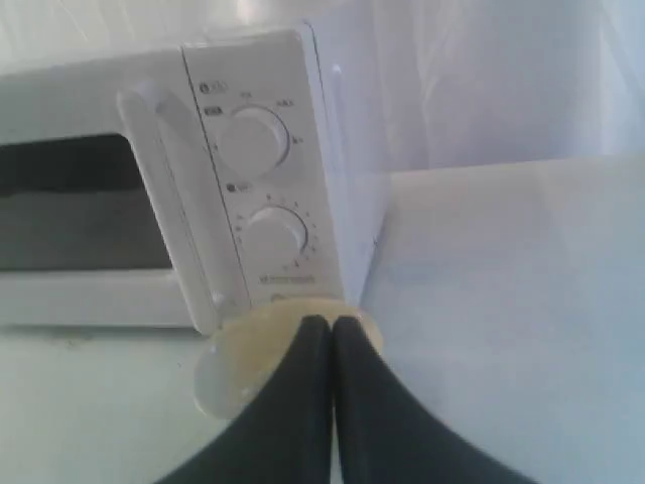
Input: Say which is nearer to the lens: pixel (307,88) or pixel (243,332). Return JSON.
Output: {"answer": "pixel (307,88)"}
Input: Compute the depth of pixel (553,461) in camera coordinates. Measure in centimeters. Return JSON.
Output: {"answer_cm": 29.0}
Input: Is it pixel (514,286) or pixel (149,169) that's farther from the camera? Return JSON.
Output: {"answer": "pixel (514,286)"}
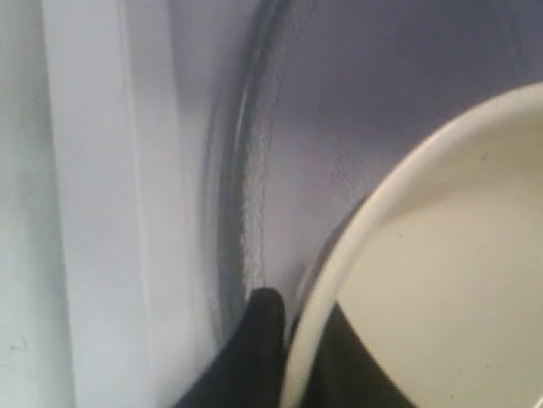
Input: Say which is nearer to the lens: pixel (387,295) or pixel (332,364). Return JSON.
Output: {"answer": "pixel (332,364)"}
Input: Compute the depth of pixel (493,269) in camera coordinates. Measure in centimeters. Return JSON.
Output: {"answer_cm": 15.1}
Input: Is it pixel (329,391) or pixel (519,198) that's farther from the camera? Return JSON.
Output: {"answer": "pixel (519,198)"}
